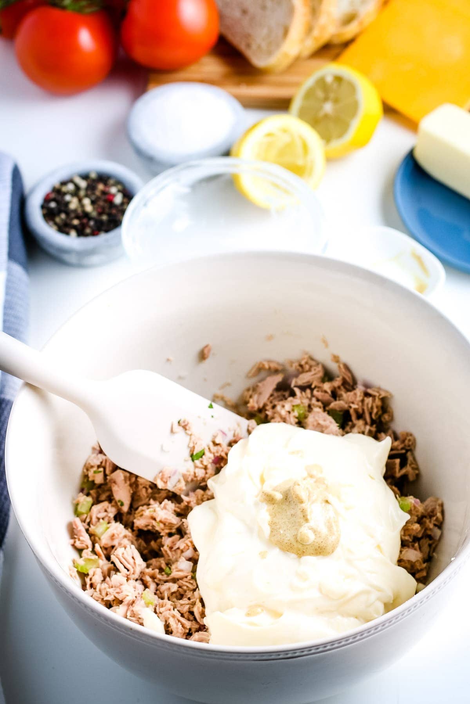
When the small glass bowl at <221, 212> and the tuna salad are compared by distance to the camera, the closer is the tuna salad.
The true length of the tuna salad, not its pixel size, is 170 millimetres.
From the image, the width of the blue ceramic dish at <77, 244> is estimated at 63 millimetres.
The overall length of the small glass bowl at <221, 212> works out to 120 millimetres.
A grasp on the peppercorn bowl at <73, 206> requires a jaw opening of about 69 millimetres.
The real-world width of the red tomato at <65, 49> is close to 66 millimetres.
The true width of the lemon half at <280, 152> is 59 millimetres.
